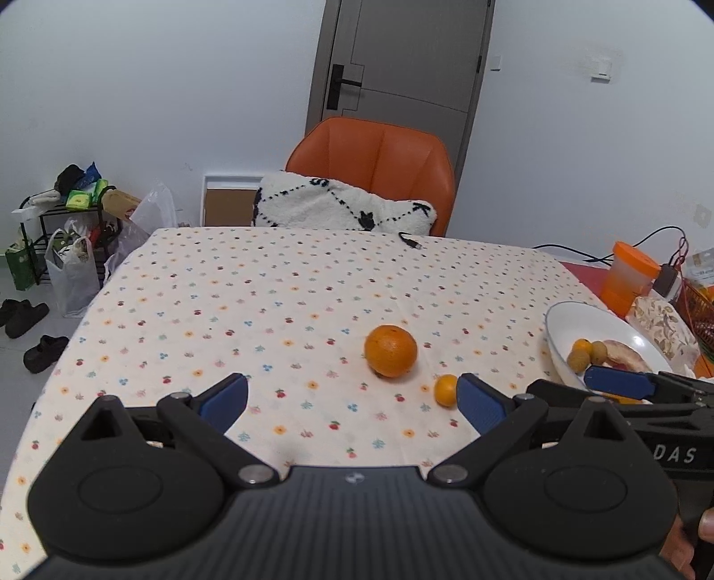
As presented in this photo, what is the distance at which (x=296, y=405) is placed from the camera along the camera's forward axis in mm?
224

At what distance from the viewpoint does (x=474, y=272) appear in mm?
454

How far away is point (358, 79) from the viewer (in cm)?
135.5

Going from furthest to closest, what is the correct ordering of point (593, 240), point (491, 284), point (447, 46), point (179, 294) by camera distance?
point (447, 46), point (593, 240), point (491, 284), point (179, 294)

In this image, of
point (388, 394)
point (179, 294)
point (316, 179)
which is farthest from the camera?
point (316, 179)

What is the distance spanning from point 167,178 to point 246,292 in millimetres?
1496

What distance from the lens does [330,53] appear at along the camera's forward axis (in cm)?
125.5

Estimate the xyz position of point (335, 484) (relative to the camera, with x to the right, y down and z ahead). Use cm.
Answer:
(-0.4, 3.6, 5.7)

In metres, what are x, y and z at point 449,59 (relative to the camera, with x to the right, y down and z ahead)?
(0.494, -1.244, 1.353)

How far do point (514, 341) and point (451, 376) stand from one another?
5.10 inches

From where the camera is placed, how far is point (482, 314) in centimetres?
36.0

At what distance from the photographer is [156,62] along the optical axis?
1065mm

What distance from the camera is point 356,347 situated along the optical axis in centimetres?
28.6

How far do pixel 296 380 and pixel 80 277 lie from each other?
152.1cm

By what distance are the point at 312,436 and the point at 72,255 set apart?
1525 millimetres

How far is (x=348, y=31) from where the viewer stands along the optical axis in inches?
47.32

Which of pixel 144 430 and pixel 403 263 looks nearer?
pixel 144 430

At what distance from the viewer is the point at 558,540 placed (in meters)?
0.036

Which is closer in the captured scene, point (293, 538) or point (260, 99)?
point (293, 538)

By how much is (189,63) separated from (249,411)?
165.0cm

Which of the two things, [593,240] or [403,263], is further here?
[593,240]

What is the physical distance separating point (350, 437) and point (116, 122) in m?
1.807

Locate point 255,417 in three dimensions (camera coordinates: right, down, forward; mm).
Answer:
(-67, 81, 208)
